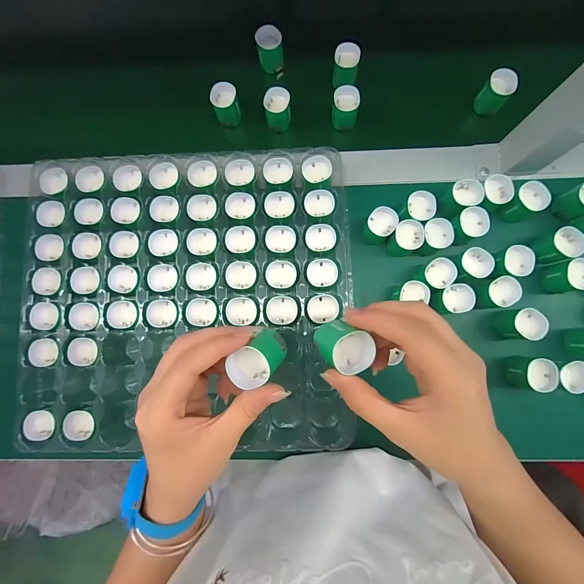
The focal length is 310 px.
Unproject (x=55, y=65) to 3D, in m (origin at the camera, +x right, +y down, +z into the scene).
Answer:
(-0.987, -0.945, 1.304)

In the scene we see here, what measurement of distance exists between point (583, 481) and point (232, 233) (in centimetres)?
88.6

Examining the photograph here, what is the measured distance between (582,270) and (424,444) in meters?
0.262

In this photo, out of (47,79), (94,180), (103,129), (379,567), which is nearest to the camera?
(379,567)

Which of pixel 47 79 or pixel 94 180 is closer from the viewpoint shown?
pixel 94 180

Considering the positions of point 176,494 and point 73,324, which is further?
point 73,324

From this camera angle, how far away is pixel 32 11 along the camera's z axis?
1139 mm

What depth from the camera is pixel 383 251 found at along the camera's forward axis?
0.347 metres

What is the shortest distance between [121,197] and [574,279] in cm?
46.7

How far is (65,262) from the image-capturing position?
0.315 m

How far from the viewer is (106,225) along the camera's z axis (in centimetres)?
32.1

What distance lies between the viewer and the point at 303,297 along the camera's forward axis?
0.301 meters

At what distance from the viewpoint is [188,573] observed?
219mm

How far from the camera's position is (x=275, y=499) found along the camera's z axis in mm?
250

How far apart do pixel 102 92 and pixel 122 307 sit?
1632 millimetres

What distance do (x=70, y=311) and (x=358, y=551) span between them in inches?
12.79

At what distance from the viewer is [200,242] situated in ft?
1.059

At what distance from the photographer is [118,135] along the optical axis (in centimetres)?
166.6

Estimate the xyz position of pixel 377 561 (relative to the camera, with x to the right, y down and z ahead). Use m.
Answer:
(0.056, 0.175, 0.203)

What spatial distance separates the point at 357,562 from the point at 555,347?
283 millimetres

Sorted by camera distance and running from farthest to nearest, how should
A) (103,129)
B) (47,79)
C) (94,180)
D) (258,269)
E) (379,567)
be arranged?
(103,129) → (47,79) → (94,180) → (258,269) → (379,567)

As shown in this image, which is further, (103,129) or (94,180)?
(103,129)

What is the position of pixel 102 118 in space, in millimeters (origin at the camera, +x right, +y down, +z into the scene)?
(-943, -867, 1560)
